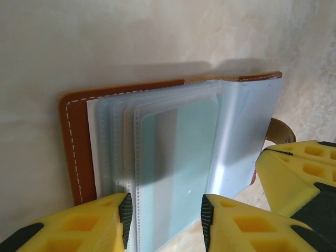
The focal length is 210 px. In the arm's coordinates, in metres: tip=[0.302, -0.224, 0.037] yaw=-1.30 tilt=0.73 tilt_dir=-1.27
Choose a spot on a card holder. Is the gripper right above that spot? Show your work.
Card holder: at (76, 137)
Where the gripper would land: (152, 191)
Offset right in the picture ≈ -0.027 m
Offset up in the picture ≈ 0.037 m
Picture right, in the arm's axes = (cos(yaw), sin(yaw)) = (cos(-1.30), sin(-1.30)) = (0.267, -0.964)
Picture up, in the arm's axes = (-sin(yaw), cos(yaw)) = (0.964, 0.267)
Move = offset right × picture right + offset up × picture up = -0.027 × (0.267, -0.964) + 0.037 × (0.964, 0.267) = (0.028, 0.036) m
Target = tip + move = (0.302, -0.224) + (0.028, 0.036) = (0.330, -0.188) m
Distance to move = √(0.028² + 0.036²) = 0.046 m
Lined up (within 0.02 m)? 0.046 ≥ 0.02, so no
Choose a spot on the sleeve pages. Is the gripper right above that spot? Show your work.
Sleeve pages: at (247, 126)
Where the gripper would land: (152, 191)
Offset right in the picture ≈ 0.082 m
Offset up in the picture ≈ 0.011 m
Picture right, in the arm's axes = (cos(yaw), sin(yaw)) = (cos(-1.30), sin(-1.30)) = (0.267, -0.964)
Picture up, in the arm's axes = (-sin(yaw), cos(yaw)) = (0.964, 0.267)
Move = offset right × picture right + offset up × picture up = 0.082 × (0.267, -0.964) + 0.011 × (0.964, 0.267) = (0.032, -0.076) m
Target = tip + move = (0.302, -0.224) + (0.032, -0.076) = (0.334, -0.300) m
Distance to move = √(0.032² + (-0.076)²) = 0.082 m
Lined up (within 0.02 m)? 0.082 ≥ 0.02, so no
